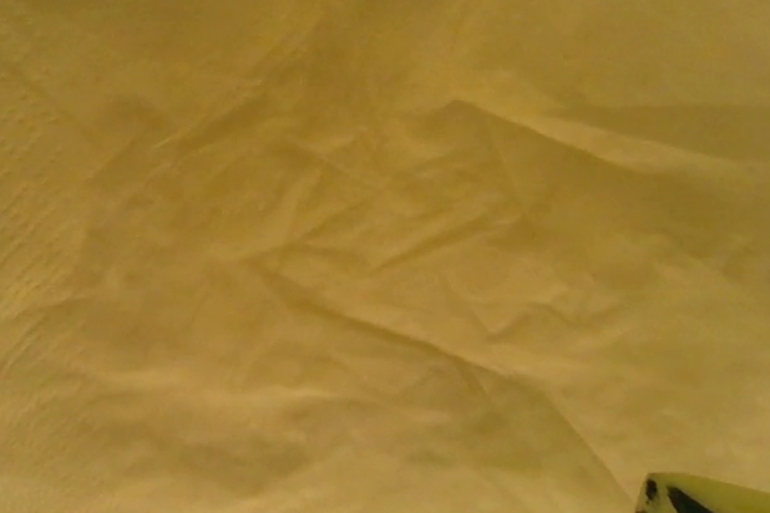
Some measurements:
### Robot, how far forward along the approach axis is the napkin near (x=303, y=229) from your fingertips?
2.0 cm

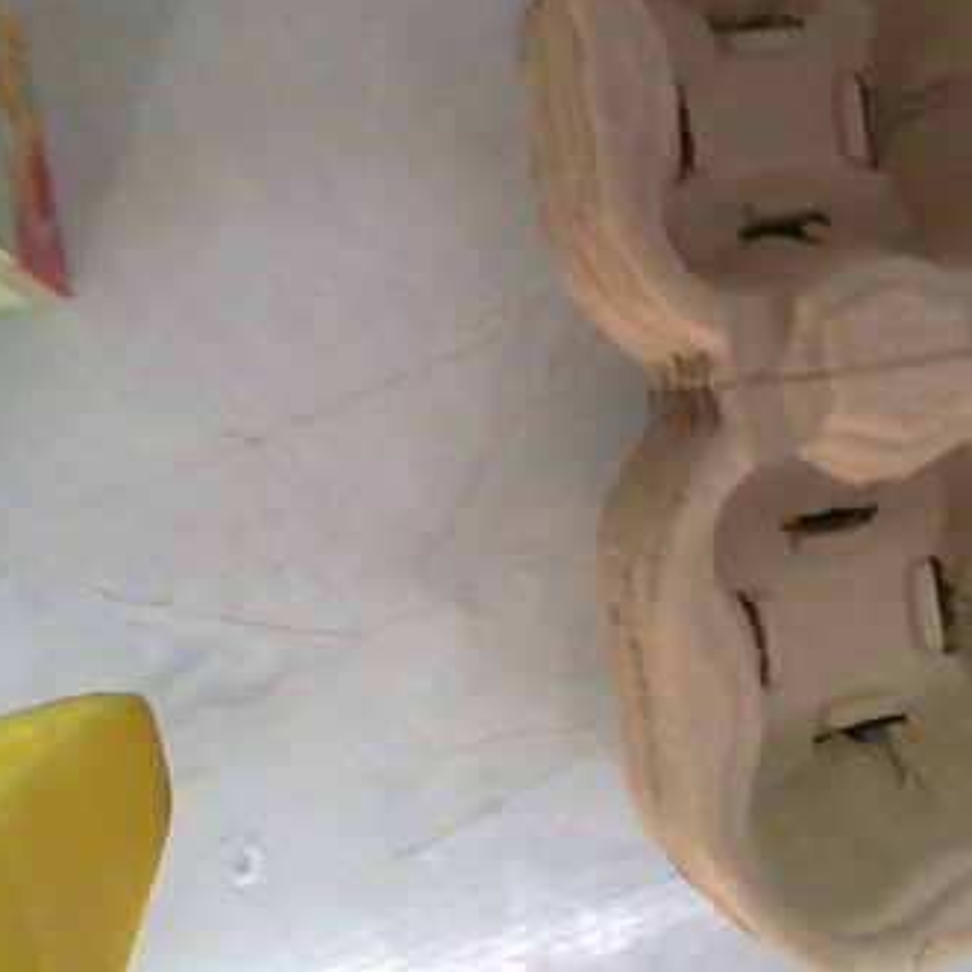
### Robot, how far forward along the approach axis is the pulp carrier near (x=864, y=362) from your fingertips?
11.5 cm

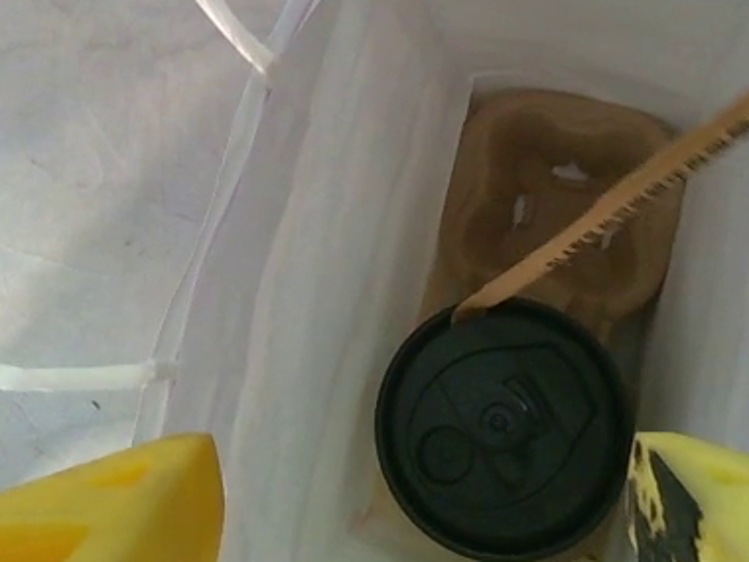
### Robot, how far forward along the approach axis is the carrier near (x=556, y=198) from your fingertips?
29.3 cm

